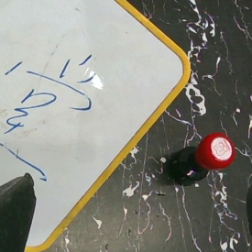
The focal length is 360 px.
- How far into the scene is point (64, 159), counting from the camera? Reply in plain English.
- 28.9 centimetres from the camera.
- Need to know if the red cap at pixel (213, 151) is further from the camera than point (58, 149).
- Yes.
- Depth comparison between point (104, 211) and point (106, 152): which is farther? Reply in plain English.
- That would be point (104, 211).
